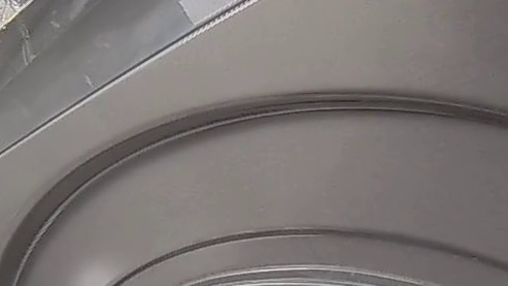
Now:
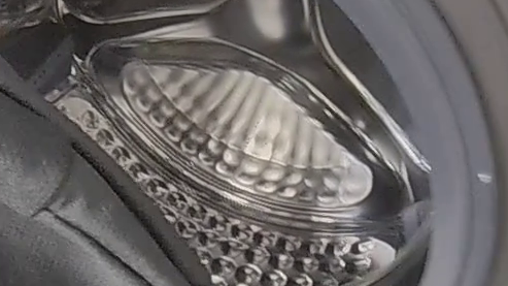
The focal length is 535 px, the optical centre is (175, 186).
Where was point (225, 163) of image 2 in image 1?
out of view
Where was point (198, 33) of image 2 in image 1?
out of view
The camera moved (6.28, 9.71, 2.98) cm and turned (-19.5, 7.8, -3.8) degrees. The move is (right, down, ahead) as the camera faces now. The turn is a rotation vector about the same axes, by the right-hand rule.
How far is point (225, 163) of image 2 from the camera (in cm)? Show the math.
Match in image 1: out of view, so can't triangulate
Depth: about 60.2 cm
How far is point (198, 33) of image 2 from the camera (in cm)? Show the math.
Match in image 1: out of view, so can't triangulate
Depth: about 53.2 cm
